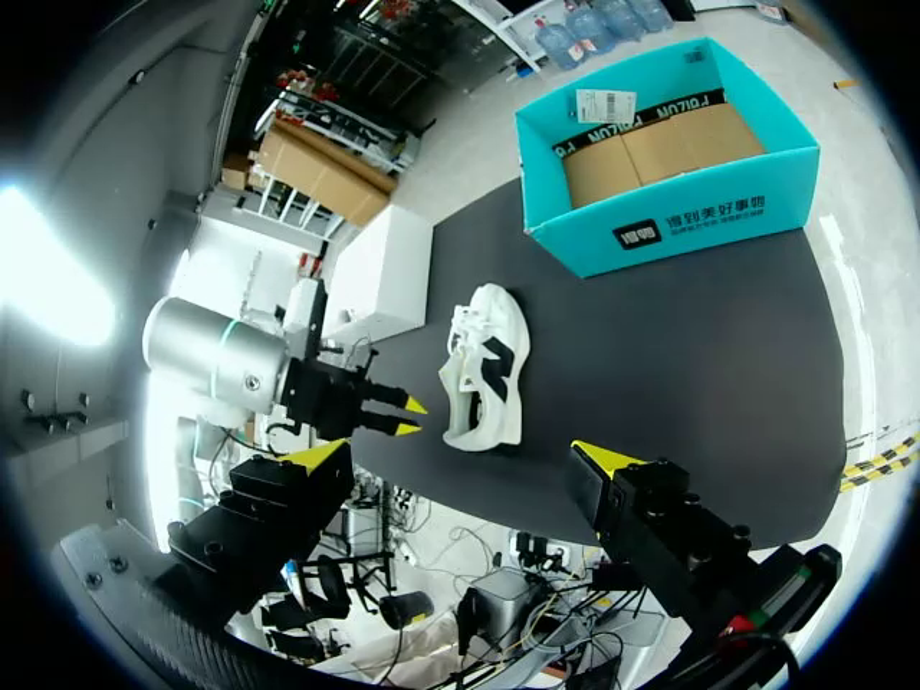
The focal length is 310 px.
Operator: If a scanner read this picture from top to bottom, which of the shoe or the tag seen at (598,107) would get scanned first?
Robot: the tag
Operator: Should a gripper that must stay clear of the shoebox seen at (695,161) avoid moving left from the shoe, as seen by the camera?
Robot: no
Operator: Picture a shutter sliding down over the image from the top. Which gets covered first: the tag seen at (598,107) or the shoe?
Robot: the tag
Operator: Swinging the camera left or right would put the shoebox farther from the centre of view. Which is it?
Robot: left
